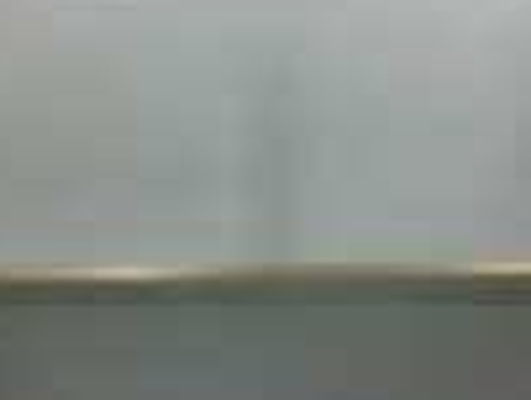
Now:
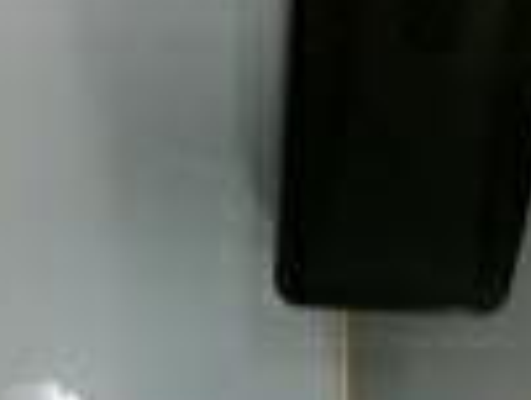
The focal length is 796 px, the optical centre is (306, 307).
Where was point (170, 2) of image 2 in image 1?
out of view
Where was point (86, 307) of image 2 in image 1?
out of view
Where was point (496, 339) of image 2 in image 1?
out of view
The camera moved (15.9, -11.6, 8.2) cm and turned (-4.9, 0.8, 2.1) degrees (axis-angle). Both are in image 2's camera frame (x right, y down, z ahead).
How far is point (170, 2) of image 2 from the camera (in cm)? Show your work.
Same point in image 1: out of view, so can't triangulate
Estimated depth ≈ 16.8 cm
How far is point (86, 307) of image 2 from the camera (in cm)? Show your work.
Same point in image 1: out of view, so can't triangulate
Estimated depth ≈ 20.0 cm
